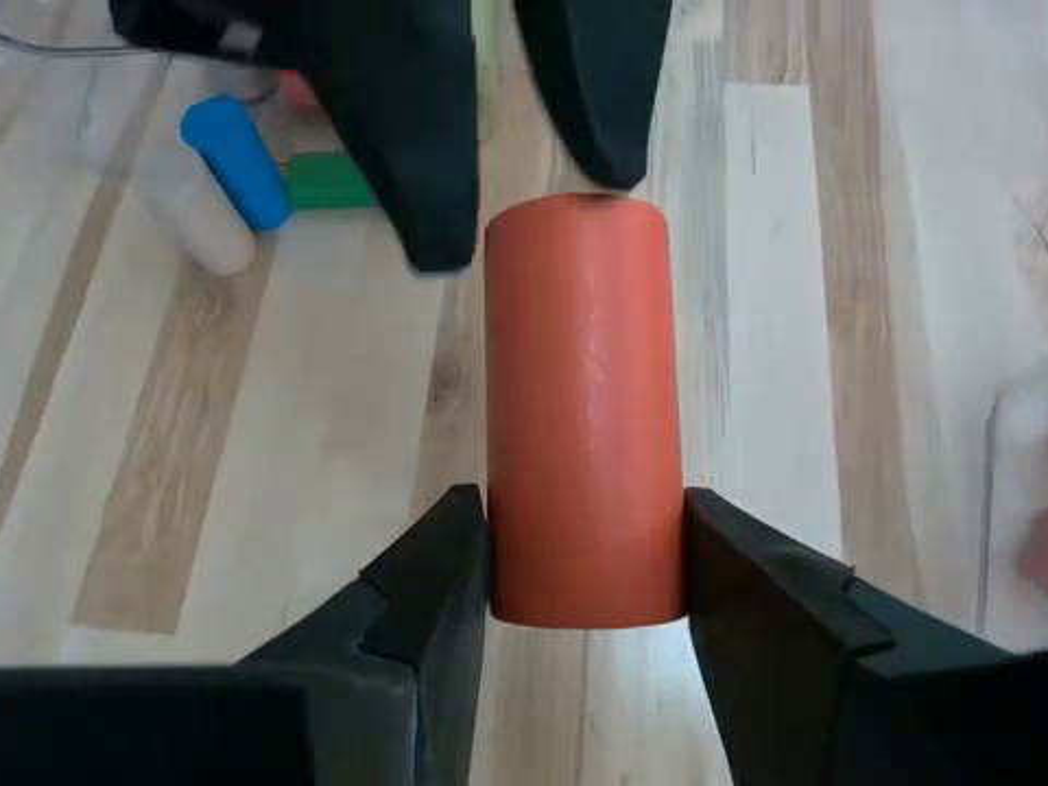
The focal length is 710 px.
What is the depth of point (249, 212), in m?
0.336
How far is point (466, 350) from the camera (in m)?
0.322
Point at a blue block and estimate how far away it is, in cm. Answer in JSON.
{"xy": [217, 123], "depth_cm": 30.0}
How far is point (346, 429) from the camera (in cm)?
31.2
